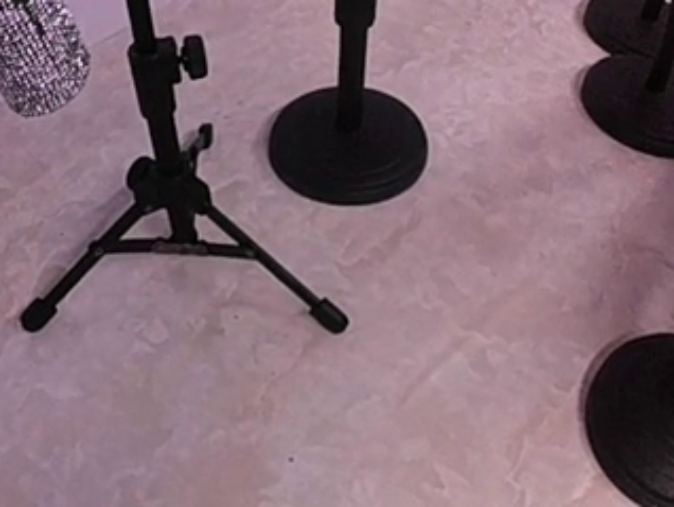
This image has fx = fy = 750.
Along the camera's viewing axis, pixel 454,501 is 36.5 cm out.
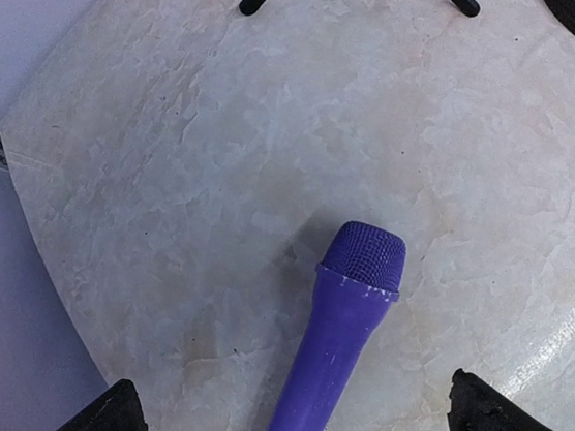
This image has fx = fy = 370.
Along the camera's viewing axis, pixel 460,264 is 21.0 cm out.
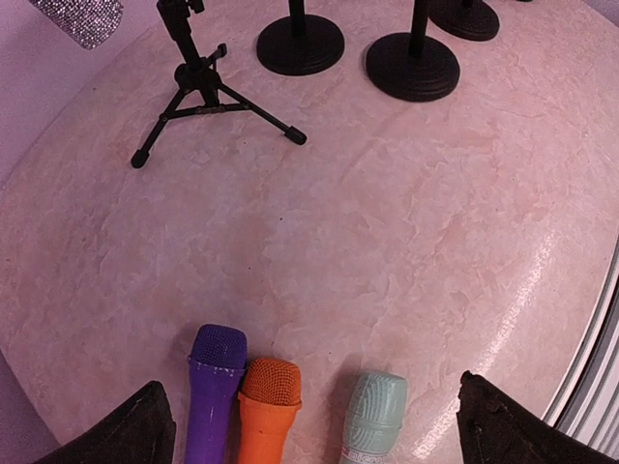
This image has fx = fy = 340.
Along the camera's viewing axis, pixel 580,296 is 27.1 cm out.
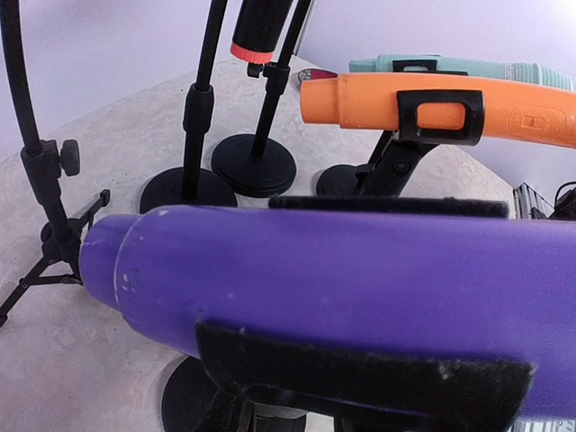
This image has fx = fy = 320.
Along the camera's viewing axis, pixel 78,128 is 38.0 cm out.
